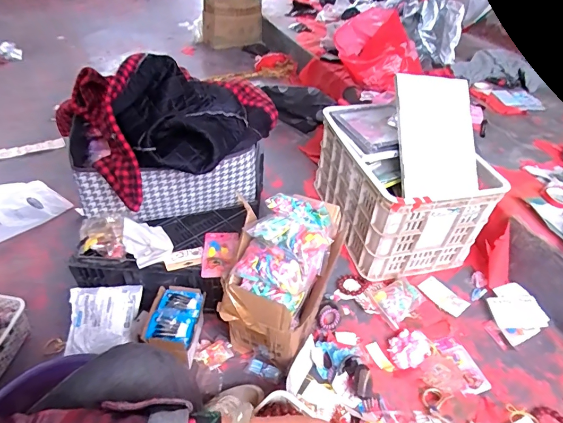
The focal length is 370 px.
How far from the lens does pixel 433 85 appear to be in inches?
41.32

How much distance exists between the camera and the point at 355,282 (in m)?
1.05

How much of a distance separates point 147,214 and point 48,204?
1.908 ft

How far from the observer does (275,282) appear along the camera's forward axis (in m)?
0.69

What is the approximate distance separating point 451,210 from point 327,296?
393 millimetres

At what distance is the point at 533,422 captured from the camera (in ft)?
2.64

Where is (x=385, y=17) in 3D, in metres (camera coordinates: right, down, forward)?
(0.463, -0.861, 1.632)

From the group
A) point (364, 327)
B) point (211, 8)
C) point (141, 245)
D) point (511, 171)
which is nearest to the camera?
point (141, 245)

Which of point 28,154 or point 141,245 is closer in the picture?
point 141,245

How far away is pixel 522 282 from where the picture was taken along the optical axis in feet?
3.45

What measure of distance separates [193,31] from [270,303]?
2217 mm

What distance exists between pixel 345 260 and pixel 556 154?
0.87 meters

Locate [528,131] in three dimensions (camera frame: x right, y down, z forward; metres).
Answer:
(0.953, -0.308, 1.419)

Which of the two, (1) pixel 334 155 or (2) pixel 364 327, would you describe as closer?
(2) pixel 364 327

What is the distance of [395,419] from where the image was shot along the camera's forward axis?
2.571ft

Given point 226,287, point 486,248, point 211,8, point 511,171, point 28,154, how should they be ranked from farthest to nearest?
point 211,8
point 28,154
point 511,171
point 486,248
point 226,287

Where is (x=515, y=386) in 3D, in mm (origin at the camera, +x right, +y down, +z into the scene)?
(562, 419, 884)

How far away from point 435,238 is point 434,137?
10.94 inches

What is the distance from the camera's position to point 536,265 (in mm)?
1003

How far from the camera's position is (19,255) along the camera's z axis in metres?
1.08

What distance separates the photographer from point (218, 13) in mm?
2161

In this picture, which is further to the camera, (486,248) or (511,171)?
(511,171)

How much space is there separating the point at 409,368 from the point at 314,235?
41.3cm
